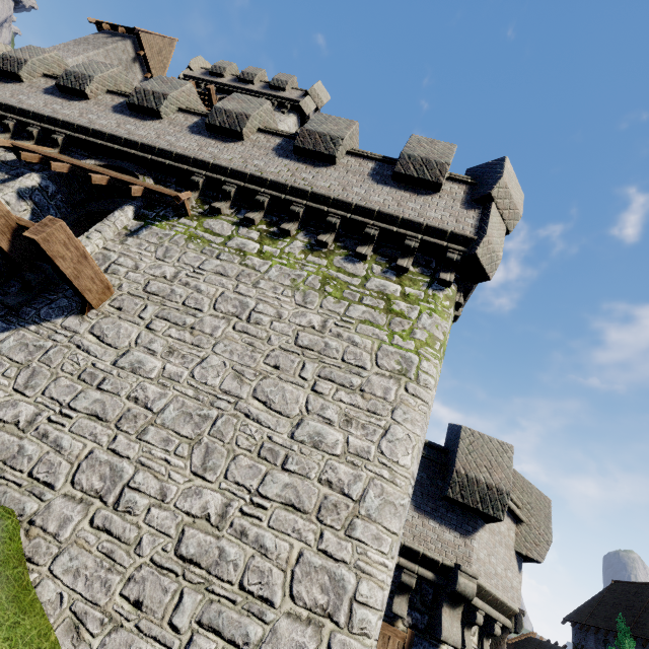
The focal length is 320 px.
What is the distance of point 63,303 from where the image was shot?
21.6 ft

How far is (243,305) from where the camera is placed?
6.77m

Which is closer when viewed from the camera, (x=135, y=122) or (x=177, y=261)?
(x=177, y=261)

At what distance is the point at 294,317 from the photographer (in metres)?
6.65

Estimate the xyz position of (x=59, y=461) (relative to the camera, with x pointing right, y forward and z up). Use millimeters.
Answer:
(-3990, 4883, -2068)

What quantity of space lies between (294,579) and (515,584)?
8.08 m

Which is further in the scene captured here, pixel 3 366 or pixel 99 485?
pixel 3 366

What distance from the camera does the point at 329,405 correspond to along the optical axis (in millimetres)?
5594

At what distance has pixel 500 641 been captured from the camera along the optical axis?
832 centimetres

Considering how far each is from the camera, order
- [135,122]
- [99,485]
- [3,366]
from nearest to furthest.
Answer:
1. [99,485]
2. [3,366]
3. [135,122]

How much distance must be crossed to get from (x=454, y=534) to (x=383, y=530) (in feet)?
14.2

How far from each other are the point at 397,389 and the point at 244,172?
694cm

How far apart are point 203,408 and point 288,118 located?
2253 cm

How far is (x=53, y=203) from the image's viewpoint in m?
9.35

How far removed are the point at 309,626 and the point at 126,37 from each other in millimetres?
33738

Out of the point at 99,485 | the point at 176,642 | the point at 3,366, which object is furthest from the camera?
the point at 3,366

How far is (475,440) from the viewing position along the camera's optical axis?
8.35 meters

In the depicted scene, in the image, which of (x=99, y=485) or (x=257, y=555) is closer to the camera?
(x=257, y=555)

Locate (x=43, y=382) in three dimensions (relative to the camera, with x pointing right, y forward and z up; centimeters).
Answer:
(-485, 559, -101)

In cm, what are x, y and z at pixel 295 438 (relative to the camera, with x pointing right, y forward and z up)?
(-47, 524, -184)

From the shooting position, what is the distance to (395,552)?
4773 millimetres

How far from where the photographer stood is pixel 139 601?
400cm

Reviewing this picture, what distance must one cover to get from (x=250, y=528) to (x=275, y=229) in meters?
6.44
